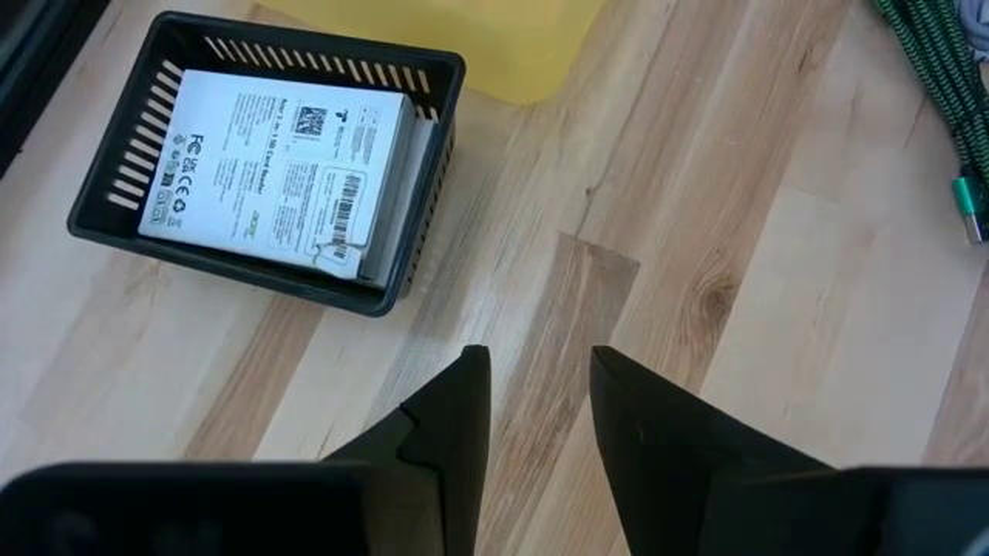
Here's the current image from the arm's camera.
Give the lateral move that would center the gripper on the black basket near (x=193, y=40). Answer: Left by 15.6 cm
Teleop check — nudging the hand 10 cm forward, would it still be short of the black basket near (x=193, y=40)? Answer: Yes
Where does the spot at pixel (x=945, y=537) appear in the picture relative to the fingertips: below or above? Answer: Below
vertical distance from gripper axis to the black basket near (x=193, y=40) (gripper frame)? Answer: Up by 8.4 cm
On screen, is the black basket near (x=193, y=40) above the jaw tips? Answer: Yes
